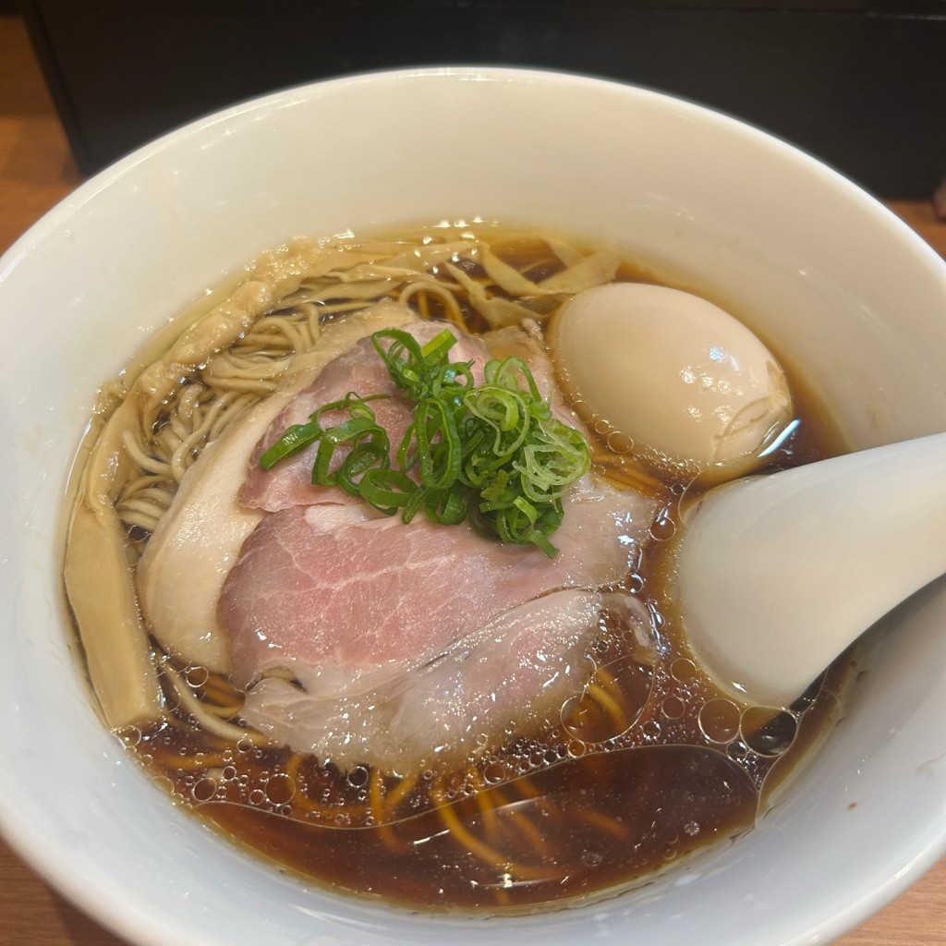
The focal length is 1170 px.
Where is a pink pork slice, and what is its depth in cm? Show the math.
Location: (396, 573)
Edge pixels: (223, 599), (650, 523)
Span in the image = √((650 - 223)² + (599 - 523)²) = 434 px
True span ≈ 9.8 cm
Distance from the camera = focal length · true span / span in the image = 1170 · 9.8 / 434 = 26.4 cm
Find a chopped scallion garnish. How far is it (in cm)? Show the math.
Location: (449, 444)
Edge pixels: (287, 428), (586, 470)
Span in the image = √((586 - 287)² + (470 - 428)²) = 302 px
True span ≈ 6.9 cm
Distance from the camera = focal length · true span / span in the image = 1170 · 6.9 / 302 = 26.7 cm
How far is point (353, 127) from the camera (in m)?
0.314
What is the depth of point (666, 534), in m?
0.289
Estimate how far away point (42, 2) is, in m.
0.350
